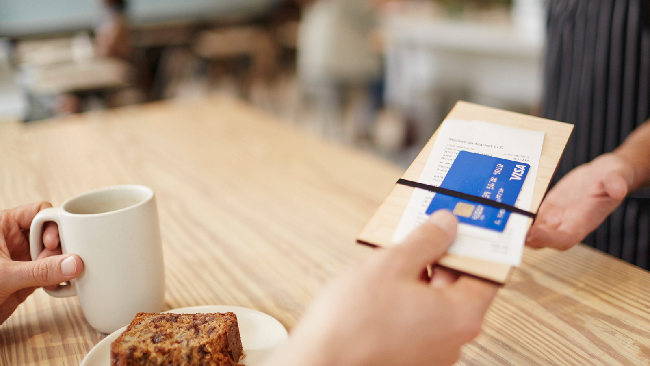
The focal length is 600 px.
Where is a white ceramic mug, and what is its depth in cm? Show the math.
Location: (110, 252)
Opposite edges: (90, 191), (129, 322)
Span in the image = sqrt((129 - 90)^2 + (322 - 191)^2) = 137 px
True span ≈ 10.7 cm
Depth = focal length * true span / span in the image = 600 * 10.7 / 137 = 46.9 cm
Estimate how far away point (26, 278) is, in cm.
46.2
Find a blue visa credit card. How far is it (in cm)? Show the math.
Location: (482, 186)
Opposite edges: (426, 210), (529, 168)
Span in the image = sqrt((529 - 426)^2 + (210 - 168)^2) = 111 px
True span ≈ 7.8 cm
Depth = focal length * true span / span in the image = 600 * 7.8 / 111 = 42.2 cm
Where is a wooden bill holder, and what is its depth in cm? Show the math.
Location: (403, 193)
Opposite edges: (373, 246), (567, 123)
Span in the image = sqrt((567 - 373)^2 + (246 - 123)^2) = 230 px
True span ≈ 16.3 cm
Depth = focal length * true span / span in the image = 600 * 16.3 / 230 = 42.5 cm
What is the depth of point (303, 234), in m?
0.673
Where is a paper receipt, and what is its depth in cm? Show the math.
Location: (488, 147)
Opposite edges: (462, 255), (492, 124)
Span in the image = sqrt((492 - 462)^2 + (255 - 124)^2) = 134 px
True span ≈ 9.8 cm
Depth = focal length * true span / span in the image = 600 * 9.8 / 134 = 43.9 cm
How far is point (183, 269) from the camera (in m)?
0.603
